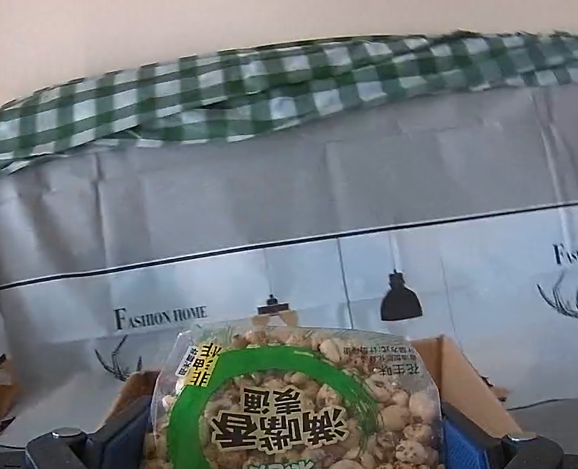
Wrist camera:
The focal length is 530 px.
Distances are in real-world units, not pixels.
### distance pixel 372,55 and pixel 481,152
The distance is about 0.205 m.

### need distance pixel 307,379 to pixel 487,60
About 0.721 m.

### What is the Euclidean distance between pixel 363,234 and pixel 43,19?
Roughly 0.680 m in a straight line.

